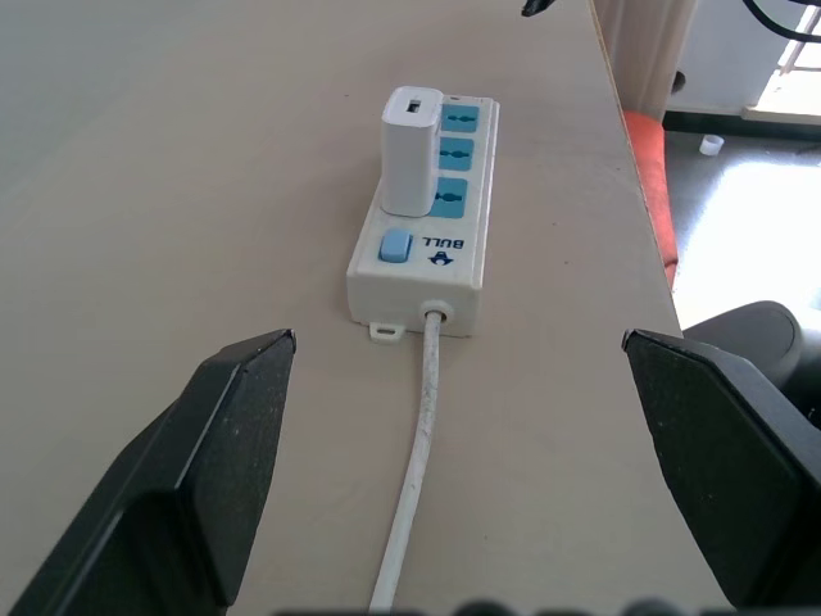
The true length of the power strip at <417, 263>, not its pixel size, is 9.9 centimeters.
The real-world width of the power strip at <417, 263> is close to 5.1 centimeters.
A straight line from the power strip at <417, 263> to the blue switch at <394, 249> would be 1.1 centimeters long.
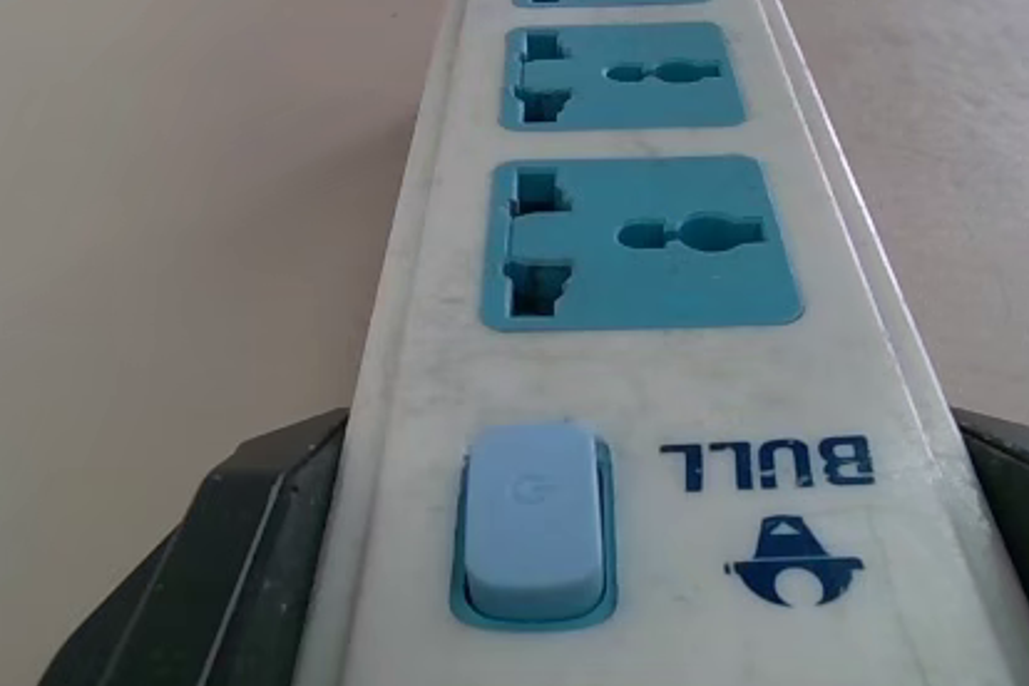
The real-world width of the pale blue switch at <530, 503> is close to 1.0 centimeters.
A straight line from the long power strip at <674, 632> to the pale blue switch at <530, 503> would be 1.4 centimeters long.
